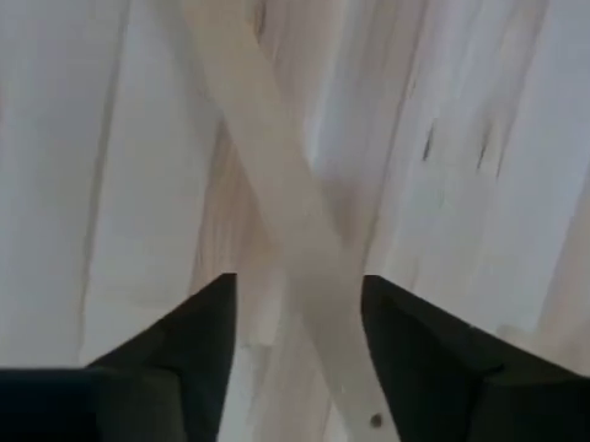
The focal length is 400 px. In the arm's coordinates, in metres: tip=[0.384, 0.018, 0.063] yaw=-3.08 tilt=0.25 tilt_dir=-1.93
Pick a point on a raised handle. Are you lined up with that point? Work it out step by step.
Raised handle: pixel (275, 197)
Going straight down, the gripper lands at: (270, 242)
Offset right in the image ≈ 0.002 m
Offset up in the image ≈ 0.020 m
Image right, in the arm's axes = (cos(yaw), sin(yaw)) = (cos(-3.08), sin(-3.08)) = (-0.998, -0.062)
Image up, in the arm's axes = (-sin(yaw), cos(yaw)) = (0.062, -0.998)
Move = offset right · image right + offset up · image up = 0.002 · (-0.998, -0.062) + 0.020 · (0.062, -0.998) = (-0.001, -0.020) m
Target = tip + move = (0.384, 0.018) + (-0.001, -0.020) = (0.383, -0.002) m
Length of the move = √((-0.001)² + (-0.020)²) = 0.02002 m
Lined up (within 0.02 m)? 0.02002 ≥ 0.02, so no
